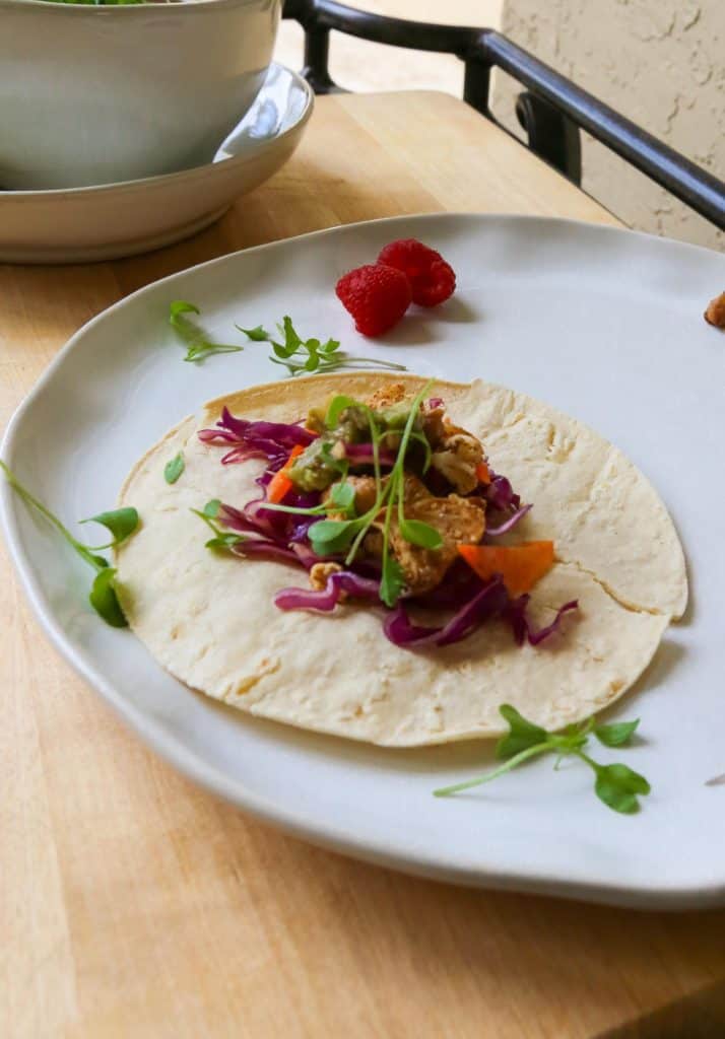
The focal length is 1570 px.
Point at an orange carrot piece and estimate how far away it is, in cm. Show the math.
Location: (511, 562)
Opposite edges: (463, 557), (551, 565)
Span in pixels = sqrt((551 - 463)**2 + (565 - 557)**2) = 88 px
Physical span ~ 2.3 cm
Distance = focal length * physical span / span in pixels = 1570 * 2.3 / 88 = 41.0 cm
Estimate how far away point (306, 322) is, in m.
0.52
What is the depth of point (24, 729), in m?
0.37
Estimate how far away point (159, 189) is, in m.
0.53
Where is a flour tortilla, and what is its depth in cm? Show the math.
Location: (349, 642)
Opposite edges: (121, 589), (682, 579)
Span in pixels = sqrt((682 - 121)**2 + (589 - 579)**2) = 561 px
Physical span ~ 14.3 cm
Distance = focal length * physical span / span in pixels = 1570 * 14.3 / 561 = 40.0 cm
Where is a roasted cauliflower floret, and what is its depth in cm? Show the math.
Location: (446, 524)
Opposite edges: (398, 562), (477, 498)
Span in pixels = sqrt((477 - 398)**2 + (562 - 498)**2) = 102 px
Physical span ~ 2.6 cm
Distance = focal length * physical span / span in pixels = 1570 * 2.6 / 102 = 40.0 cm
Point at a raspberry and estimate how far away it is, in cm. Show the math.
Location: (421, 270)
Opposite edges: (390, 243), (452, 295)
Span in pixels = sqrt((452 - 390)**2 + (295 - 243)**2) = 81 px
Physical span ~ 2.8 cm
Distance = focal length * physical span / span in pixels = 1570 * 2.8 / 81 = 54.3 cm
